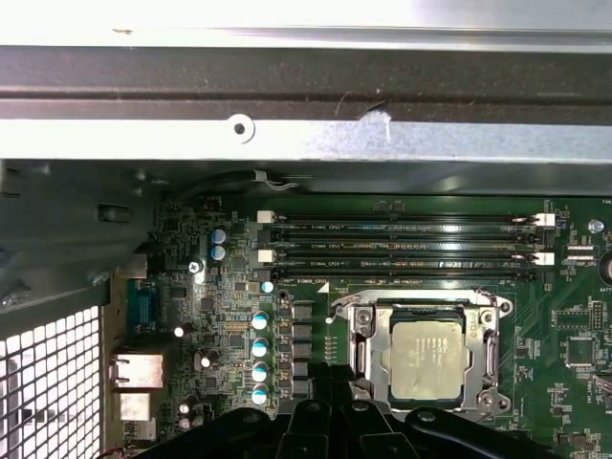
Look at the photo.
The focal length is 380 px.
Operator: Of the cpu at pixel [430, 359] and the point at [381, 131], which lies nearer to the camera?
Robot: The point at [381, 131], it seems.
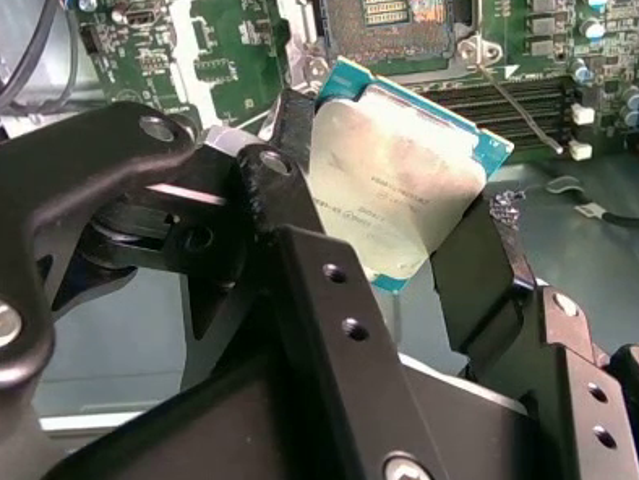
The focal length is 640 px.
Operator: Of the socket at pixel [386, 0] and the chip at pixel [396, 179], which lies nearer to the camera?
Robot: The chip, it seems.
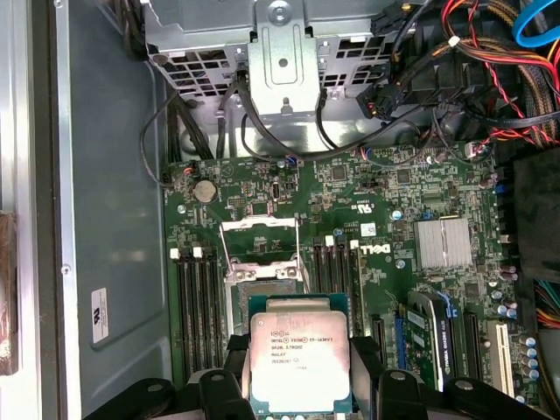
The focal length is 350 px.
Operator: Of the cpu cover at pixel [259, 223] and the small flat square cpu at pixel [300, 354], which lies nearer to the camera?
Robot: The small flat square cpu, it seems.
